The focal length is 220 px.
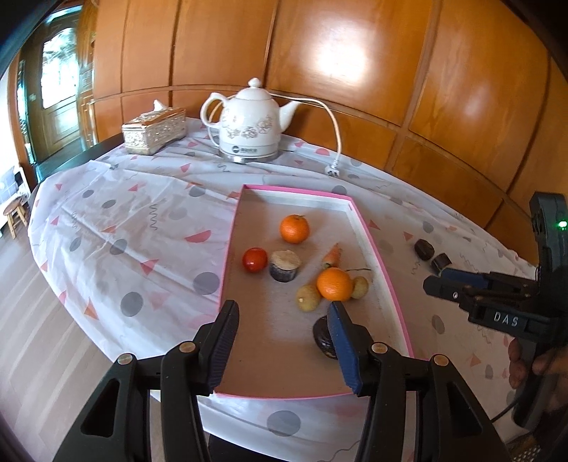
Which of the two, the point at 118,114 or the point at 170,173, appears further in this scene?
the point at 118,114

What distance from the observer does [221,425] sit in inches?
5.76

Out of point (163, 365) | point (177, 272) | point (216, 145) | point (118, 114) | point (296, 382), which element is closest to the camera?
point (163, 365)

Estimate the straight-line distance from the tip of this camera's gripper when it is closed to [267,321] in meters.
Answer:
0.09

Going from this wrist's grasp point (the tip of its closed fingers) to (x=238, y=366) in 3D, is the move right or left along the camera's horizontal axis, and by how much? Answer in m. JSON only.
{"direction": "left", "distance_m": 0.040}

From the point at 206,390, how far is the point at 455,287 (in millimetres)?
190

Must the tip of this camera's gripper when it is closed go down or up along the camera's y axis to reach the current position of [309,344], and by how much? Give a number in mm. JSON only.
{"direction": "down", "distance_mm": 62}

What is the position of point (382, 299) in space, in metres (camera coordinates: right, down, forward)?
(0.123, 0.064, 0.242)

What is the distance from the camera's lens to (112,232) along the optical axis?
0.868ft

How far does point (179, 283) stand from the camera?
0.23 metres

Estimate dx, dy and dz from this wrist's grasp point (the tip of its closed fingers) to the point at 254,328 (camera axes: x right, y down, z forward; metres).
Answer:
(-0.028, 0.046, 0.075)

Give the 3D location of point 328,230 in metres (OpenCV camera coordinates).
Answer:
(0.071, -0.027, 0.332)

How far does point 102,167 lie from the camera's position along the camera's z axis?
15.77 inches

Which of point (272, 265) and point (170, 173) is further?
point (170, 173)

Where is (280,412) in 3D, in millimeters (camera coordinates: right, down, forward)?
(-2, 149, 156)

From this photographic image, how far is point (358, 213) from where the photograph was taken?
32.9cm

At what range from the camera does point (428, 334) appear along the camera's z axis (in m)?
0.23

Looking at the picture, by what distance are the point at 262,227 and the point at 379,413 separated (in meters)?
0.28

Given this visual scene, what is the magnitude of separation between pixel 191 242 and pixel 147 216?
109 millimetres

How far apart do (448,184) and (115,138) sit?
3.682 ft

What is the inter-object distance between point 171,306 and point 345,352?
0.632ft

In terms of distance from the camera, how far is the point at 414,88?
34.5 cm

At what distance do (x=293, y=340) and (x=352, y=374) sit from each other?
0.14 m

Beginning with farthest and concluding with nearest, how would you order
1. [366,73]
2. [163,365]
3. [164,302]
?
[366,73]
[164,302]
[163,365]

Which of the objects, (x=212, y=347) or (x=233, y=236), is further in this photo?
(x=233, y=236)

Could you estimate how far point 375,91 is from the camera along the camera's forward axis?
0.39 metres

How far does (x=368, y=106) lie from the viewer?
42.7 cm
